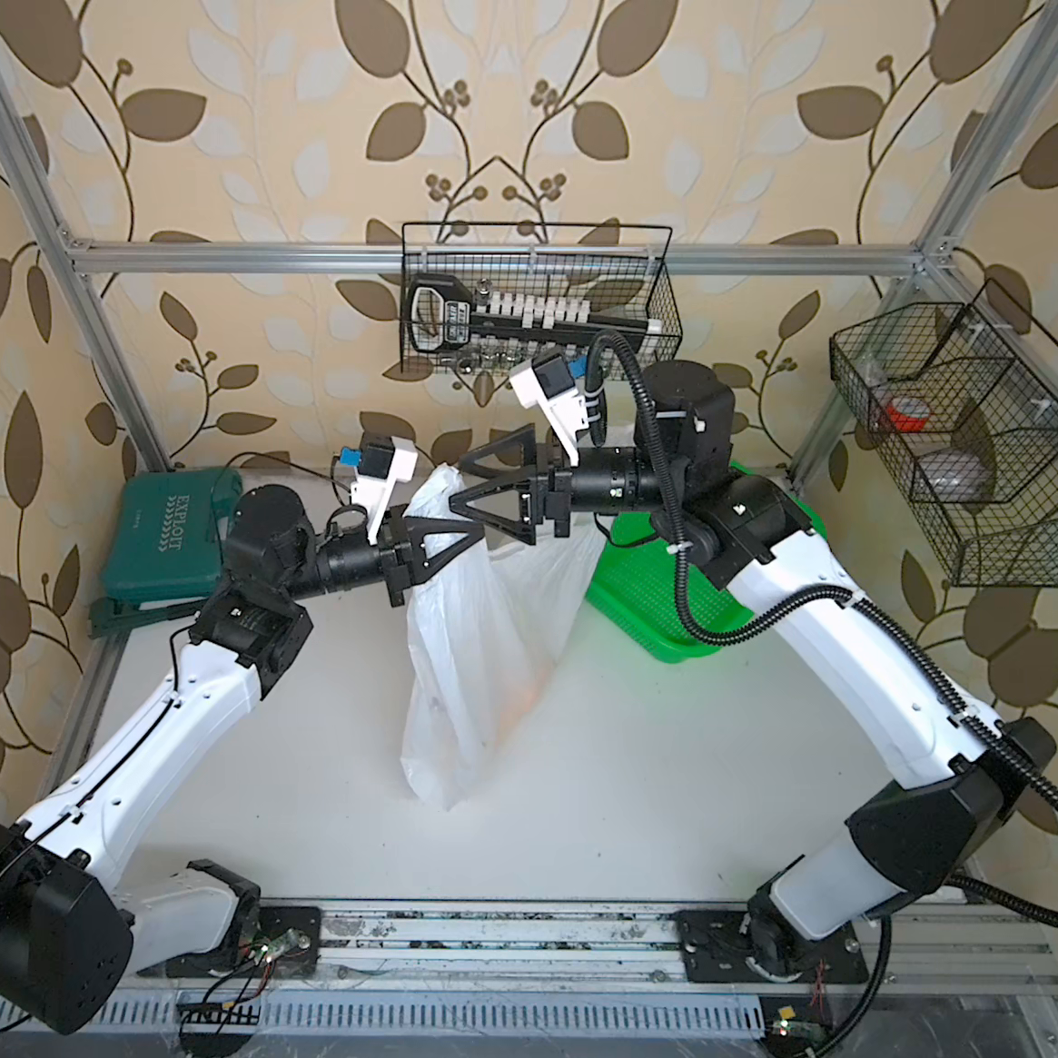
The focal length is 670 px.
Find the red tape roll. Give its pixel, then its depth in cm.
(910, 414), 82.8 cm
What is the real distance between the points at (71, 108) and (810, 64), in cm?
88.3
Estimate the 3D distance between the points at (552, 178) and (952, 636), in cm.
82.0
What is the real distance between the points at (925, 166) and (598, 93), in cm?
44.2
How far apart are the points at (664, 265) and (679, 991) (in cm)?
89.3
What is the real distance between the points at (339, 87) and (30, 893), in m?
0.85
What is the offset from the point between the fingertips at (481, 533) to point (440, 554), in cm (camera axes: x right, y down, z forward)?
-3.9, 2.0, 0.2
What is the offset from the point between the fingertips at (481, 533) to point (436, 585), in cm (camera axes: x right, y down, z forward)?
-4.3, 5.0, 1.3
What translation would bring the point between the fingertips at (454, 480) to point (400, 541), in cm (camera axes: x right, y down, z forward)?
-4.7, 5.5, -2.8
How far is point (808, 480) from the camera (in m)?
1.25
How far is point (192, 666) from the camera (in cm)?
52.3
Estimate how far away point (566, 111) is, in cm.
81.6
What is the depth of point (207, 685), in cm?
51.2
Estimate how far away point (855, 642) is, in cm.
45.9
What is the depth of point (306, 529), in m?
0.56
